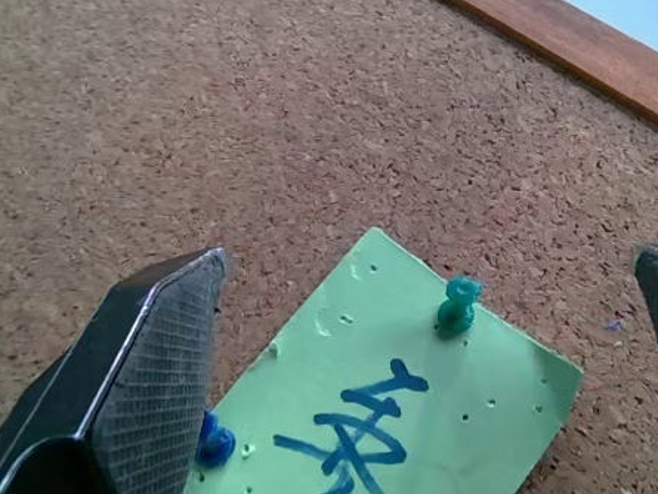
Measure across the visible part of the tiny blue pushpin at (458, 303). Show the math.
Real span ≈ 1.2 cm
Edge pixels: (450, 335), (465, 277)
Span in the image = √((465 − 450)² + (335 − 277)²) = 60 px
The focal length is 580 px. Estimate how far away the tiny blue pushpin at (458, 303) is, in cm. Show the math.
Depth = focal length × real span ÷ span in the image = 580 × 1.2 ÷ 60 = 11.6 cm
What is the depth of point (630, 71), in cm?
14.4
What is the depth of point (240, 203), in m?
0.13
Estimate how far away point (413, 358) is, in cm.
11.5
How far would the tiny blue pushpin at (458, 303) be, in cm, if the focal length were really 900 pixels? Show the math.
Depth = focal length × real span ÷ span in the image = 900 × 1.2 ÷ 60 = 18.0 cm
